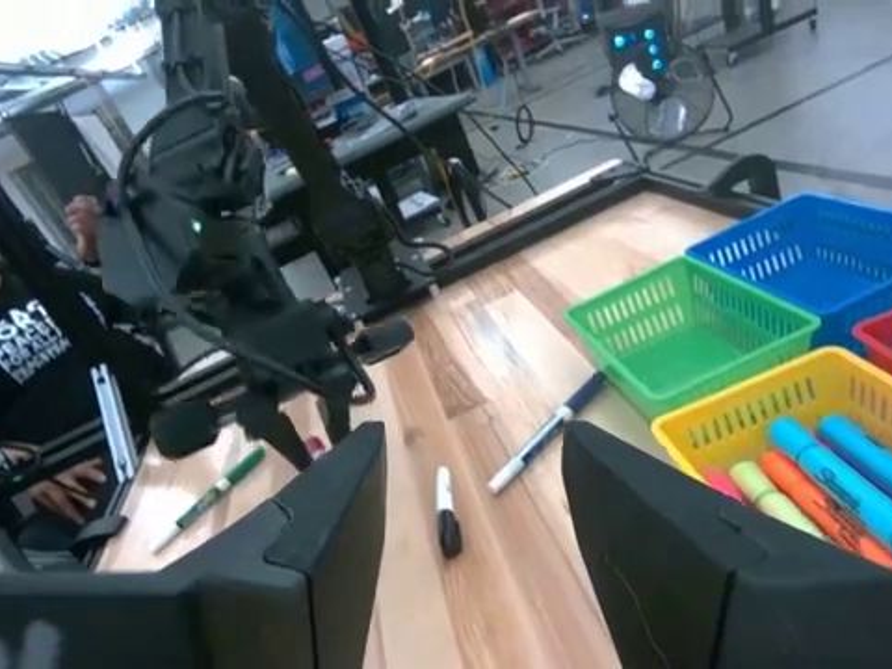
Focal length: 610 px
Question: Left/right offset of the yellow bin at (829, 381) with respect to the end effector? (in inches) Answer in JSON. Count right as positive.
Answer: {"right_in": 8.7}

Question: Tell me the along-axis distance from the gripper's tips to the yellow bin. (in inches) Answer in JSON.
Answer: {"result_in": 8.3}

